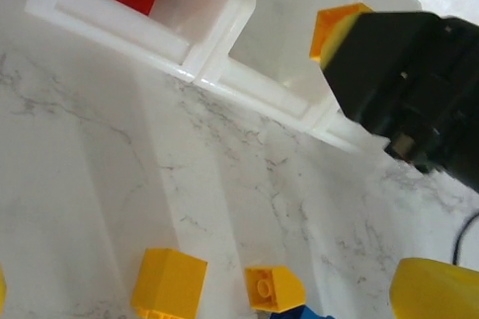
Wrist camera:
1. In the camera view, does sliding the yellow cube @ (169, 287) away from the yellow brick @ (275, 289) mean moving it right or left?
left
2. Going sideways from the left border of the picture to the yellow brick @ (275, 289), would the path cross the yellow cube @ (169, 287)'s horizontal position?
yes
